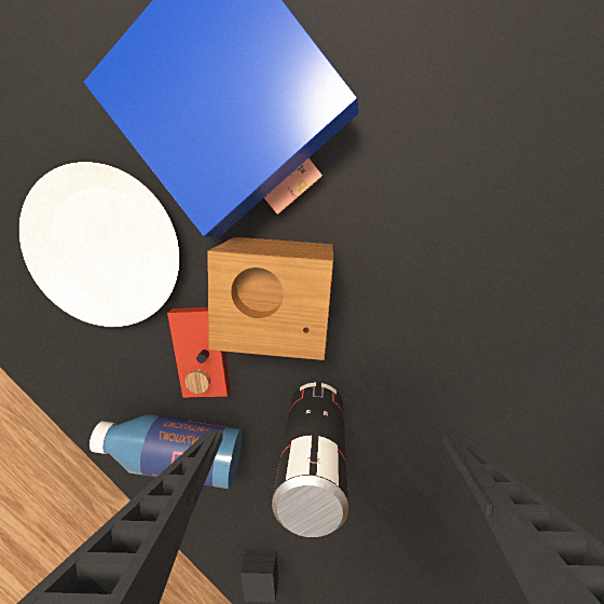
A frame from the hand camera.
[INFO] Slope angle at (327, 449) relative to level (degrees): 90
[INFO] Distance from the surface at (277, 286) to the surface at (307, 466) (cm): 13
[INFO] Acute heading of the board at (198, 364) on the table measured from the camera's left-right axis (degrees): 86
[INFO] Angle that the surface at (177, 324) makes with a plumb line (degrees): 90
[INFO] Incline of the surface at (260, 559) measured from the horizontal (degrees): 90
